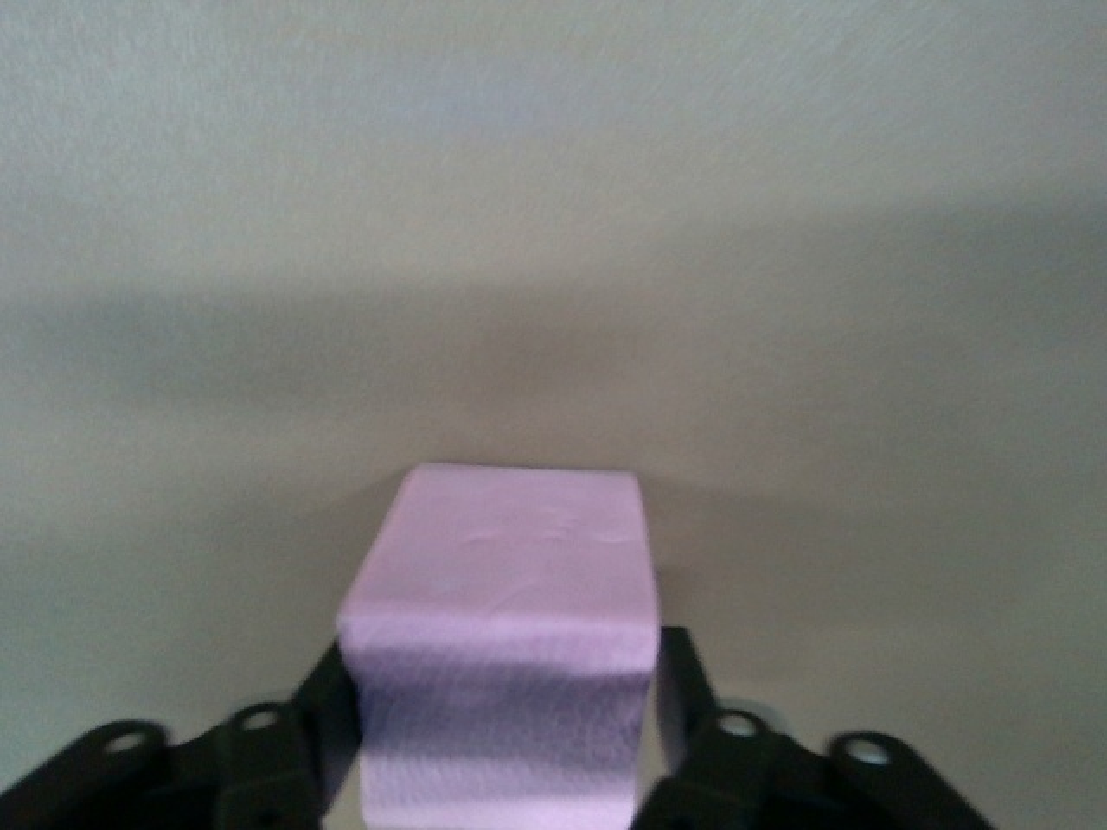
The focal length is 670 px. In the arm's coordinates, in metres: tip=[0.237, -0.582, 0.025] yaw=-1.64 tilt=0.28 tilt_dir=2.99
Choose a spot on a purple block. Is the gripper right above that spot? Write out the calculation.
Purple block: pixel (497, 618)
Where the gripper would land: (516, 675)
Offset right in the picture ≈ 0.000 m
Offset up in the picture ≈ 0.038 m
Picture right, in the arm's axes = (cos(yaw), sin(yaw)) = (cos(-1.64), sin(-1.64)) = (-0.069, -0.998)
Picture up, in the arm's axes = (-sin(yaw), cos(yaw)) = (0.998, -0.069)
Move = offset right × picture right + offset up × picture up = 0.000 × (-0.069, -0.998) + 0.038 × (0.998, -0.069) = (0.038, -0.003) m
Target = tip + move = (0.237, -0.582) + (0.038, -0.003) = (0.275, -0.585) m
Length of the move = √(0.038² + (-0.003)²) = 0.038 m
Lined up (within 0.02 m)? 0.038 ≥ 0.02, so no
